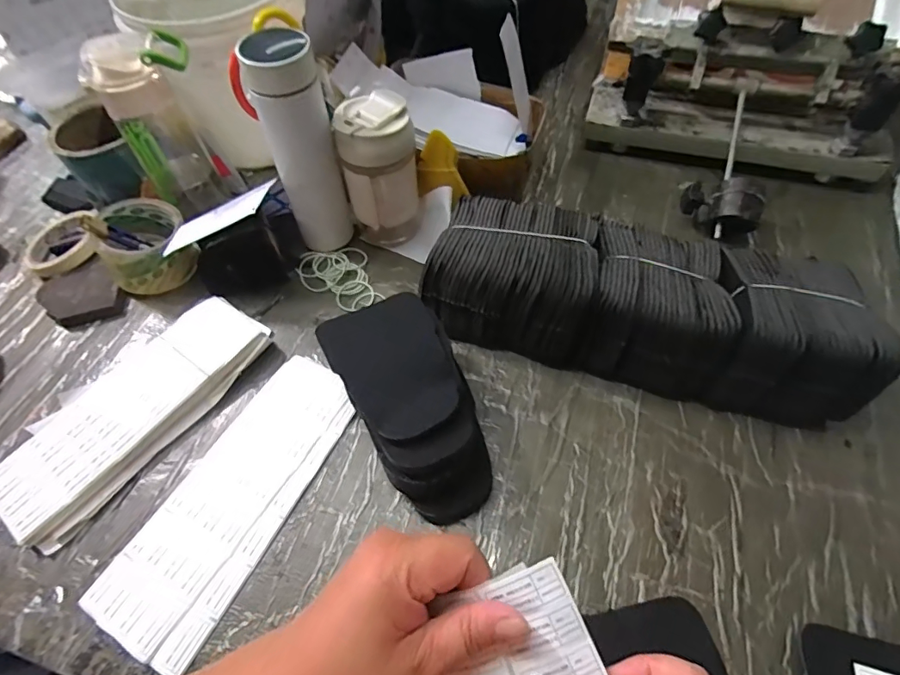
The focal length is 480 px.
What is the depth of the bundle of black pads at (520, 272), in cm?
49.9
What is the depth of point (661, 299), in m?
0.421
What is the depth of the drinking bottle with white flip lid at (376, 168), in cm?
55.0
